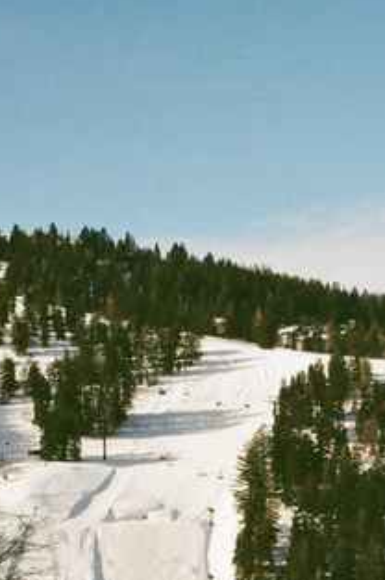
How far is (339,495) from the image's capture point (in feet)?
239

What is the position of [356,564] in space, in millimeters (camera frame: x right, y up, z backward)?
(9139, -15375, -61464)

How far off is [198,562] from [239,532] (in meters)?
3.71

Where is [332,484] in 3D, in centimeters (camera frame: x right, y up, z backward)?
(957, -1339, -7594)

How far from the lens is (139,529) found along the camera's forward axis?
76.0 m

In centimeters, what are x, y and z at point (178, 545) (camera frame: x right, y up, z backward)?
(-97, -1725, -7491)

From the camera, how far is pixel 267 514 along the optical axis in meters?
71.2

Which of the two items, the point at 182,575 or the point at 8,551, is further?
the point at 182,575

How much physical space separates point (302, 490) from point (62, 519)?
53.1ft

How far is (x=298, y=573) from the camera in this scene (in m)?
61.7

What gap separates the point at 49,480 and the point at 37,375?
639 inches

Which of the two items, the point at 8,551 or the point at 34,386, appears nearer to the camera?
the point at 8,551

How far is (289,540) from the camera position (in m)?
71.8

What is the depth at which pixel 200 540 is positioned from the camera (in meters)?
75.9

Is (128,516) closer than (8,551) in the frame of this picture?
No

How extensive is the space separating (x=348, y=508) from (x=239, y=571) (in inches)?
320

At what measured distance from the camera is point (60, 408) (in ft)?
237

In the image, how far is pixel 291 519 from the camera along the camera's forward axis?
2970 inches

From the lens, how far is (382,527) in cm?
6937

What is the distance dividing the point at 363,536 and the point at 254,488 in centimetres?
1251

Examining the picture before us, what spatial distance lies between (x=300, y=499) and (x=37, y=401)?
18.9m
